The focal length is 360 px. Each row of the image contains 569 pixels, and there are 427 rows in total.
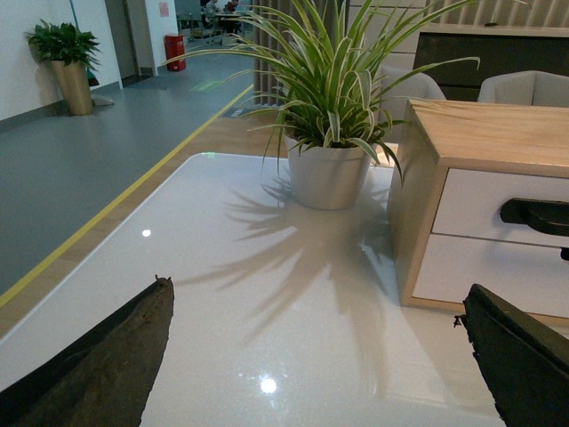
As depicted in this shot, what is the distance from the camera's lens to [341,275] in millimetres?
519

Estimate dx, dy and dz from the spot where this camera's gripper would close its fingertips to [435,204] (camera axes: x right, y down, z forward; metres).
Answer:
(0.152, -0.037, 0.275)

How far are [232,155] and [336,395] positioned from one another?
25.87 inches

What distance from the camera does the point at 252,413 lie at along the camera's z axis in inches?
13.50

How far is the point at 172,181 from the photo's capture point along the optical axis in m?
0.761

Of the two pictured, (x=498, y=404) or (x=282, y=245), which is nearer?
(x=498, y=404)

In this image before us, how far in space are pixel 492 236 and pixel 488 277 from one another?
0.059 m

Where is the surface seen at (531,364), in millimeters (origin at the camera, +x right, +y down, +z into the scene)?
(53, 31, 75)

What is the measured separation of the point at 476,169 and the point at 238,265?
1.117ft

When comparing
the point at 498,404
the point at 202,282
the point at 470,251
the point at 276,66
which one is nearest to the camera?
the point at 498,404

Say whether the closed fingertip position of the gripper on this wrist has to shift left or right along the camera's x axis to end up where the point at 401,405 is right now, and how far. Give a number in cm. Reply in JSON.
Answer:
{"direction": "right", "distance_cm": 10.9}

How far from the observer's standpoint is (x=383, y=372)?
38.5cm

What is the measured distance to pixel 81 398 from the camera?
2.46 inches

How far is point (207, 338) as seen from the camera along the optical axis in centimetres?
41.7

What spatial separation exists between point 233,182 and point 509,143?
519mm

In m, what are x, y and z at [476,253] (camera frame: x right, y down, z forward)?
(0.219, 0.040, 0.400)

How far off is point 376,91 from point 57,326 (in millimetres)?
601

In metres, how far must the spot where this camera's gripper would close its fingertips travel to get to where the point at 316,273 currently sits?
0.427

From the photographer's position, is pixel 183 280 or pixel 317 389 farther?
pixel 183 280

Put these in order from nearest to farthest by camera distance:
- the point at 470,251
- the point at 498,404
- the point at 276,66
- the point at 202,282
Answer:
1. the point at 498,404
2. the point at 470,251
3. the point at 202,282
4. the point at 276,66

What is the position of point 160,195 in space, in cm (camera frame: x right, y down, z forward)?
(-24.8, -4.6, 71.1)

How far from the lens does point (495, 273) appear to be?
0.411m

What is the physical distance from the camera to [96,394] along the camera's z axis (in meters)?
0.067

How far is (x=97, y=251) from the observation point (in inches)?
21.77

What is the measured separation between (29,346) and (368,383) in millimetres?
381

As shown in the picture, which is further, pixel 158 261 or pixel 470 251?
pixel 158 261

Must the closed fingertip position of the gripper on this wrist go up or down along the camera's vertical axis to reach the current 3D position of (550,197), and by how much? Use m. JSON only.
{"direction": "up", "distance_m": 0.043}
